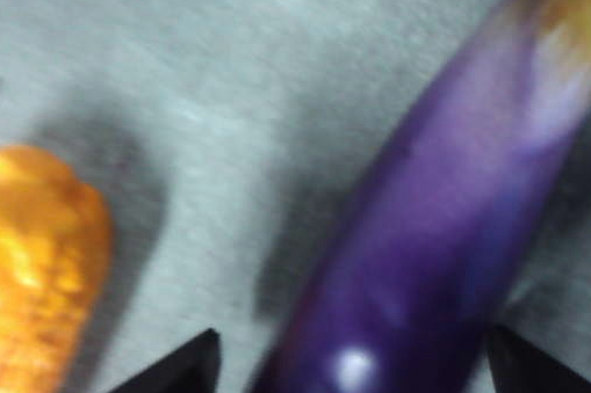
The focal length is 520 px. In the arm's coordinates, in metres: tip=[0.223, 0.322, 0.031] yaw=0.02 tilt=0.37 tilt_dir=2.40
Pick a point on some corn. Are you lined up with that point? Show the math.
Corn: at (26, 290)
Where the gripper would land: (358, 344)
Gap right in the image ≈ -0.073 m
Gap up in the image ≈ 0.012 m
Image right, in the arm's axes = (cos(yaw), sin(yaw)) = (cos(0.02), sin(0.02)) = (1.000, 0.020)
Image up, in the arm's axes = (-sin(yaw), cos(yaw)) = (-0.020, 1.000)
Move = gap right · image right + gap up · image up = -0.073 · (1.000, 0.020) + 0.012 · (-0.020, 1.000) = (-0.073, 0.011) m
New position = tip + move = (0.223, 0.322) + (-0.073, 0.011) = (0.150, 0.333) m
Distance to move = √((-0.073)² + 0.011²) = 0.074 m
Lined up (within 0.02 m)? 0.074 ≥ 0.02, so no
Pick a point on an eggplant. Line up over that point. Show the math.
Eggplant: at (438, 267)
Where the gripper would land: (358, 344)
Gap right in the image ≈ 0.021 m
Gap up in the image ≈ 0.026 m
Image right, in the arm's axes = (cos(yaw), sin(yaw)) = (cos(0.02), sin(0.02)) = (1.000, 0.020)
Image up, in the arm's axes = (-sin(yaw), cos(yaw)) = (-0.020, 1.000)
Move = gap right · image right + gap up · image up = 0.021 · (1.000, 0.020) + 0.026 · (-0.020, 1.000) = (0.020, 0.026) m
New position = tip + move = (0.223, 0.322) + (0.020, 0.026) = (0.243, 0.348) m
Distance to move = √(0.020² + 0.026²) = 0.033 m
Lined up before the move (within 0.02 m)? 0.033 ≥ 0.02, so no
